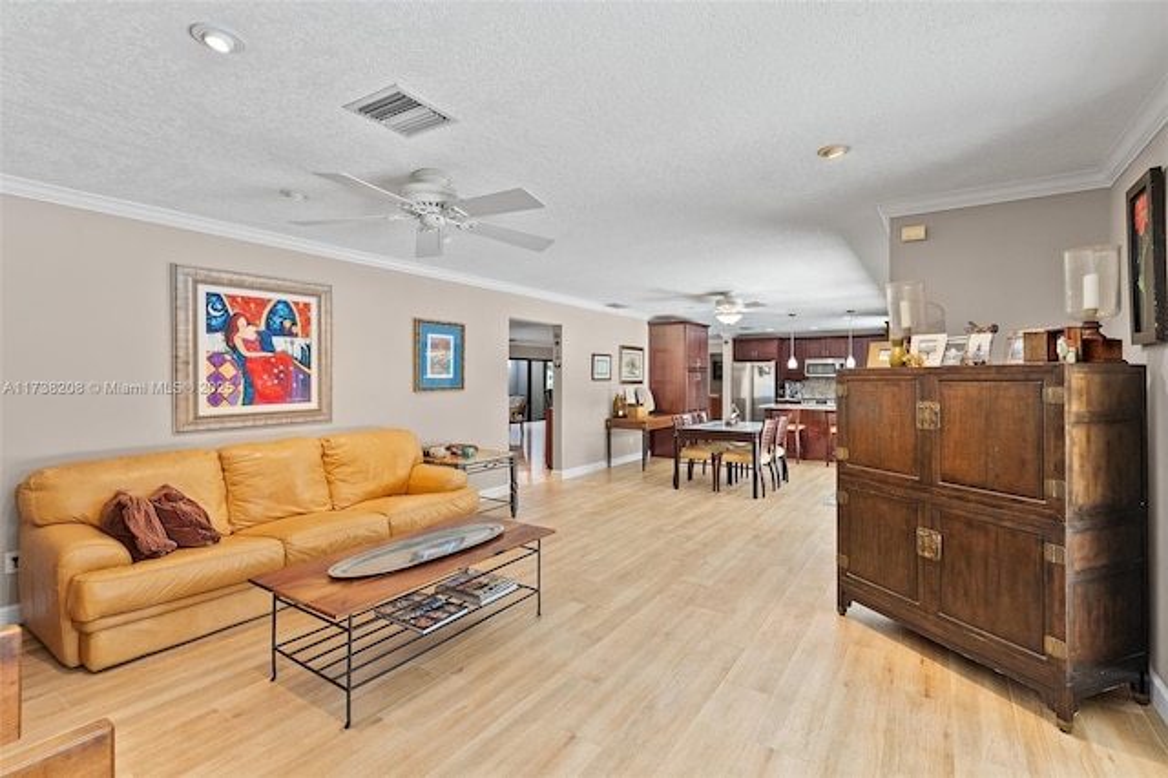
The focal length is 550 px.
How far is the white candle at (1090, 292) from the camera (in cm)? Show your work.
Endpoints: (1091, 273), (1091, 310)
Real size ~ 15.6 cm
Size in the image = 310 - 273 = 37 px
Distance = focal length * real size / size in the image = 550 * 15.6 / 37 = 231.9 cm
